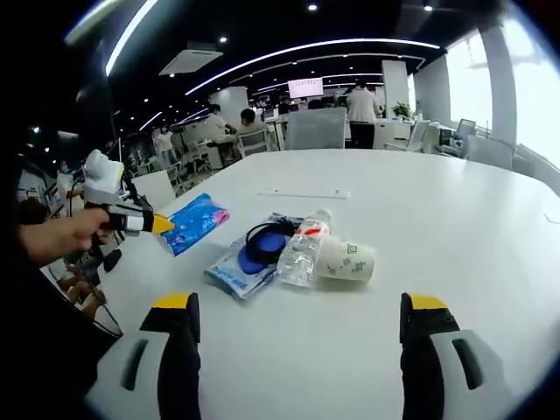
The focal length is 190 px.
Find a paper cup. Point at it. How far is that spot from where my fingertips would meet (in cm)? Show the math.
Where the fingertips would meet: at (312, 289), depth ≈ 12.8 cm
Paper cup: at (343, 260), depth ≈ 25.1 cm
Ahead = object depth - fingertip depth = 25.1 - 12.8 = 12.3 cm
Right of the fingertips ≈ 5.4 cm
Down from the fingertips ≈ 1.0 cm
Straight-line distance = sqrt(ahead^2 + right^2 + down^2) = sqrt(12.3^2 + 5.4^2 + 1.0^2) = 13.5 cm
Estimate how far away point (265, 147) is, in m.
2.965
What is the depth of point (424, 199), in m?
0.445
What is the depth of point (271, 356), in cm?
19.0
